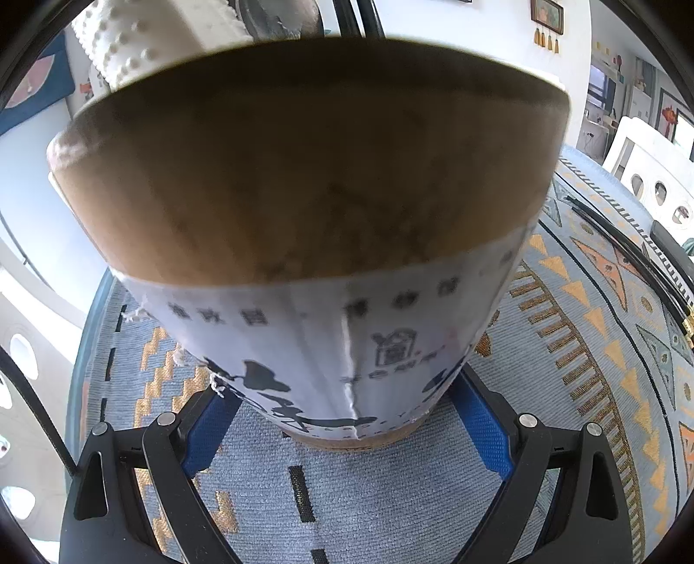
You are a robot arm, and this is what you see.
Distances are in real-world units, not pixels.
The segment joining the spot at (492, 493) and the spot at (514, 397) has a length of 11.9 centimetres.
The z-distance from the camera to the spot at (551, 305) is 32.5 centimetres.
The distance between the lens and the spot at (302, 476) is 23.4 centimetres.
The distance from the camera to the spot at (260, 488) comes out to 22.4 centimetres.
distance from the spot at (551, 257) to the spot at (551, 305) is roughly 11.8 centimetres
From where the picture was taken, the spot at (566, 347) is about 28.1 centimetres away.
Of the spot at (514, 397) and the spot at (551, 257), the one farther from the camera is the spot at (551, 257).
